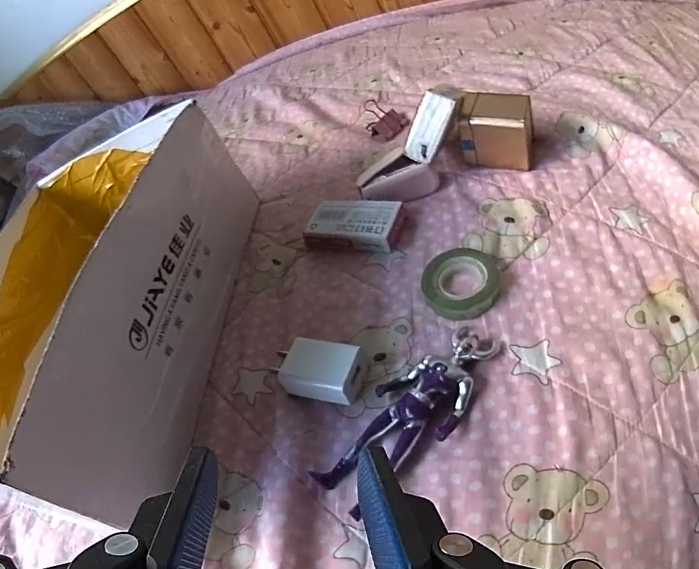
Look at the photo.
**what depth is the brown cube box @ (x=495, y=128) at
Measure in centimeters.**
roughly 30 cm

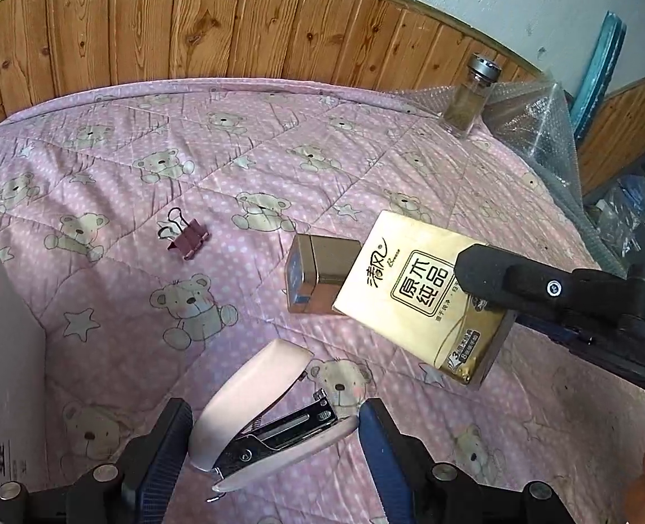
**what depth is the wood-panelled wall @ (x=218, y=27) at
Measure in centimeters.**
roughly 42 cm

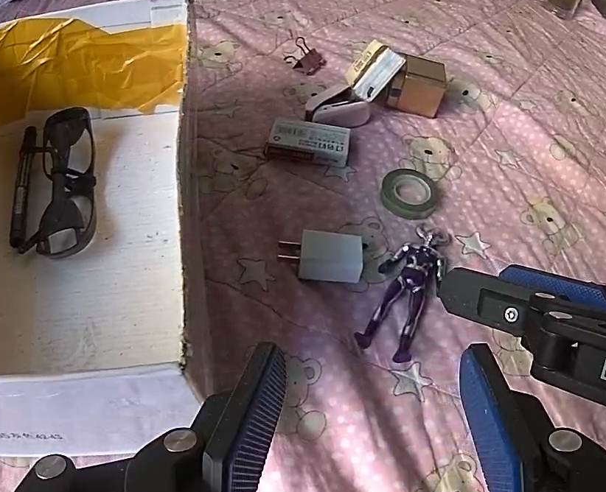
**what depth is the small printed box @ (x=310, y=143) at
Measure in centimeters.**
roughly 37 cm

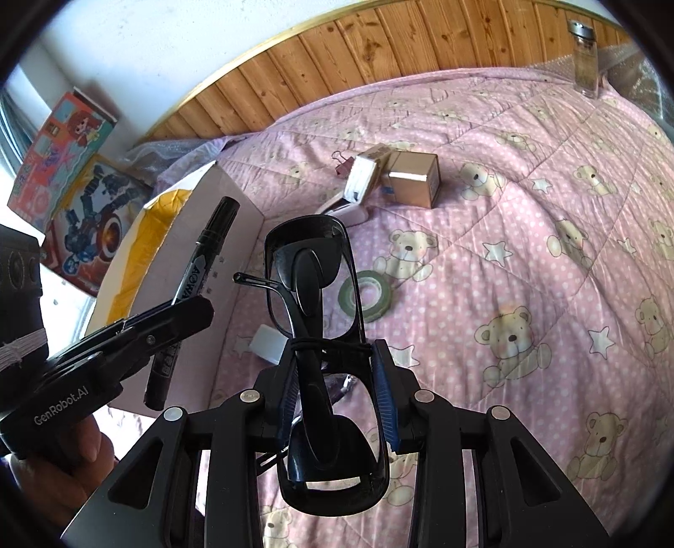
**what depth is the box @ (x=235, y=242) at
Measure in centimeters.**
roughly 32 cm

